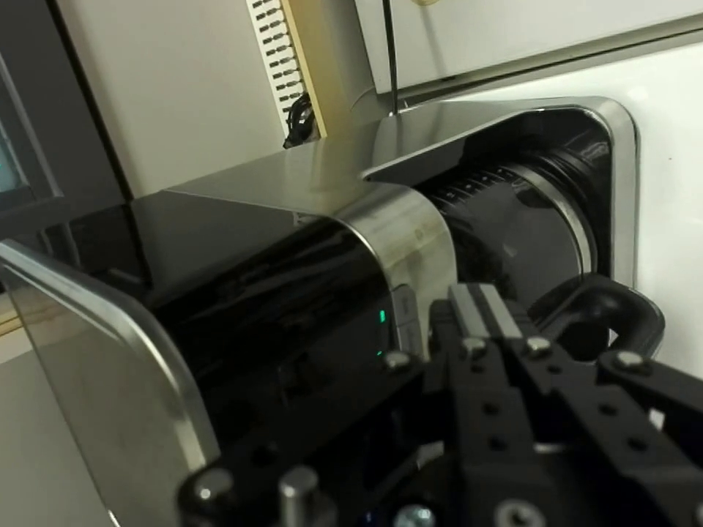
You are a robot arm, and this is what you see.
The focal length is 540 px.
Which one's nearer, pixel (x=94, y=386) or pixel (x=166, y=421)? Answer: Pixel (x=166, y=421) is closest.
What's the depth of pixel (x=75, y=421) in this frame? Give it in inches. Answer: The depth is 11.7 inches.
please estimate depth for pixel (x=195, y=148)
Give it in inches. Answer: Estimated at 25.0 inches.
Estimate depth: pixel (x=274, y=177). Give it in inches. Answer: That's 12.3 inches.
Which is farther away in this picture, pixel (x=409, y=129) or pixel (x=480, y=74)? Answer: Farther: pixel (x=480, y=74)
